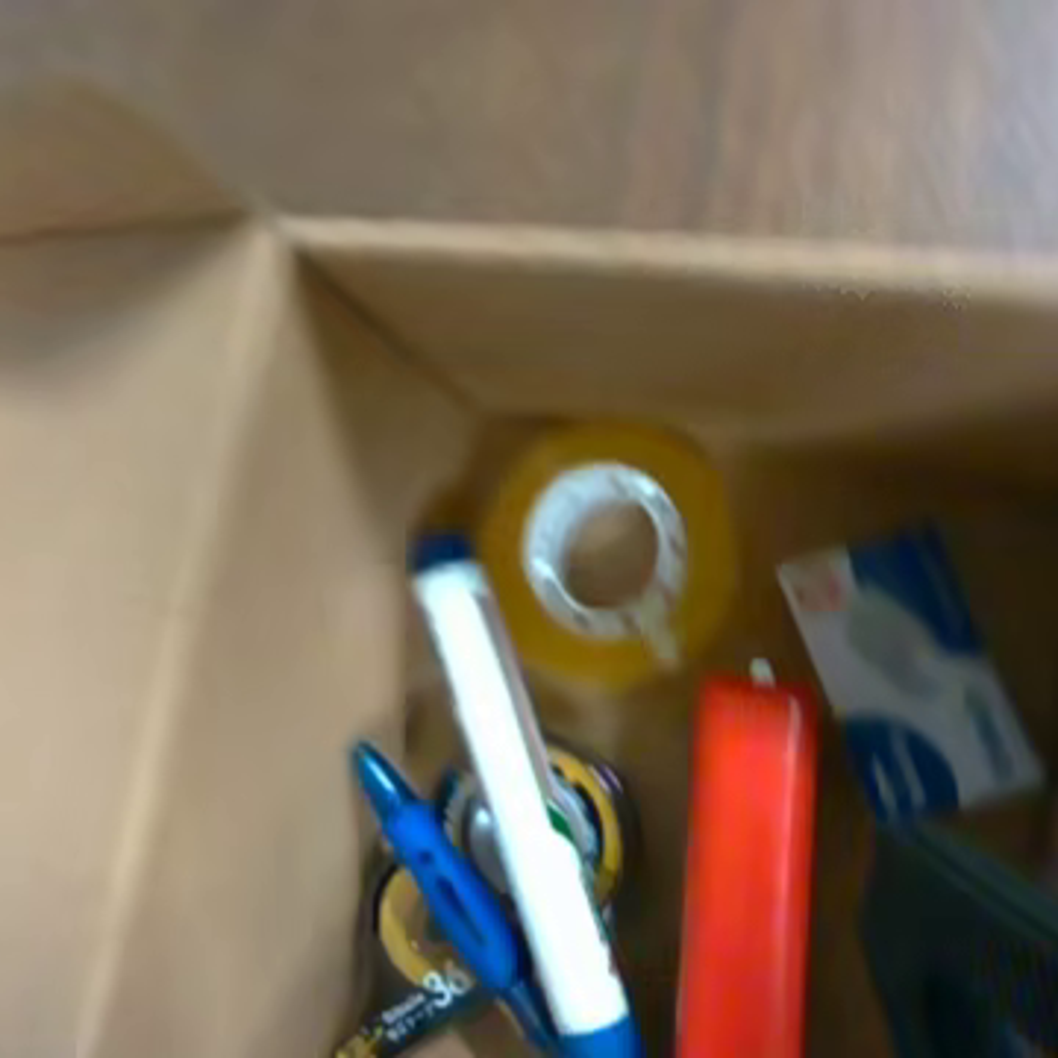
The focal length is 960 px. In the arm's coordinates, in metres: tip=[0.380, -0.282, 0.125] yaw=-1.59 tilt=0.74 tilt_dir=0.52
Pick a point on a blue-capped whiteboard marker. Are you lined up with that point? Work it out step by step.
Blue-capped whiteboard marker: at (571, 953)
Spot straight below the gripper: (644, 771)
Error right in the picture ≈ -0.009 m
Error up in the picture ≈ -0.032 m
Picture right, in the arm's axes = (cos(yaw), sin(yaw)) = (cos(-1.59), sin(-1.59)) = (-0.019, -1.000)
Picture up, in the arm's axes = (-sin(yaw), cos(yaw)) = (1.000, -0.019)
Move = error right × picture right + error up × picture up = -0.009 × (-0.019, -1.000) + (-0.032) × (1.000, -0.019) = (-0.032, 0.010) m
Target = tip + move = (0.380, -0.282) + (-0.032, 0.010) = (0.348, -0.272) m
Length of the move = √((-0.032)² + 0.010²) = 0.034 m
Lined up (within 0.02 m)? 0.034 ≥ 0.02, so no
